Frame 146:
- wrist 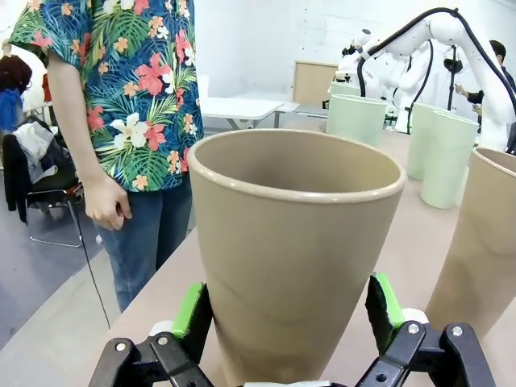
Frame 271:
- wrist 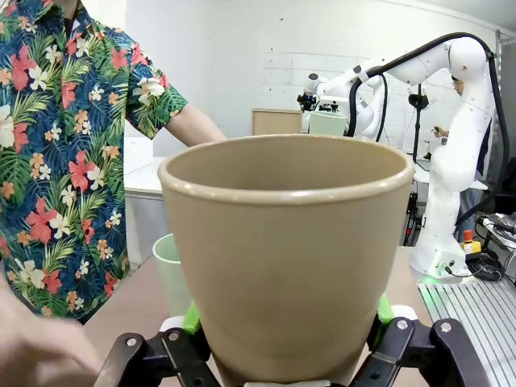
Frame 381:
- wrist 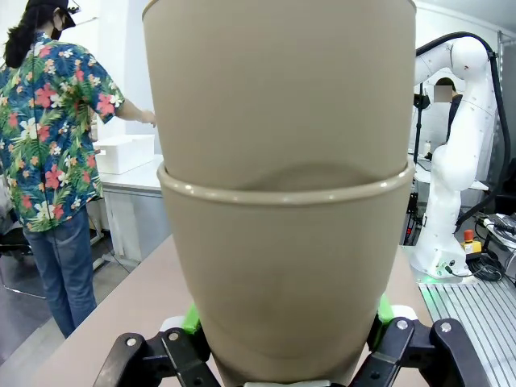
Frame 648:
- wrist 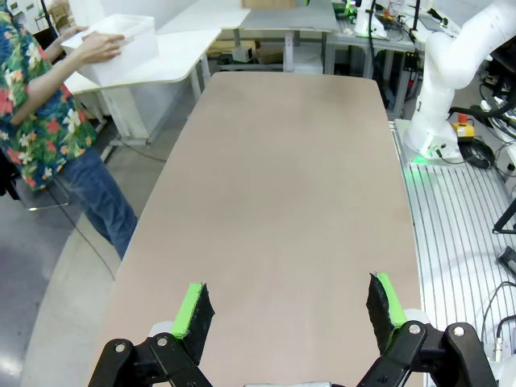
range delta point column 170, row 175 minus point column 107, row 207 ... -32.0 cm
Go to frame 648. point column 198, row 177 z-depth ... 69.7 cm
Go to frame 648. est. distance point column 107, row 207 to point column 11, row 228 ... 162.5 cm
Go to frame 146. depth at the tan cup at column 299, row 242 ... 7.6 cm
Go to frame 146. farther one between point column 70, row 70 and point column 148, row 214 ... Point column 148, row 214
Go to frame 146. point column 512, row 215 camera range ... 13.4 cm
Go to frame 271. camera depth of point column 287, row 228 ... 6.1 cm
